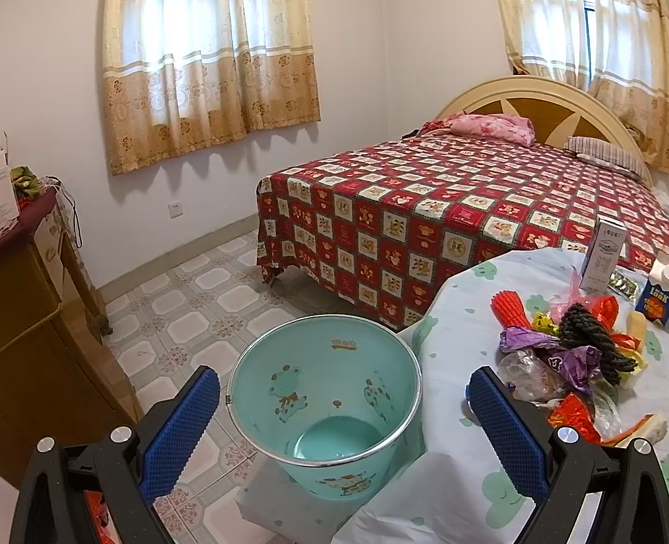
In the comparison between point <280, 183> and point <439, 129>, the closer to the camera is point <280, 183>.
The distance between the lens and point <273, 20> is 1.60 m.
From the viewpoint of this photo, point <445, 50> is 2.11 m away.
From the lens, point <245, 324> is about 1.34 m away.
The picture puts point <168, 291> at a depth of 1.61 m.
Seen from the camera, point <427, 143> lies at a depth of 1.63 m.
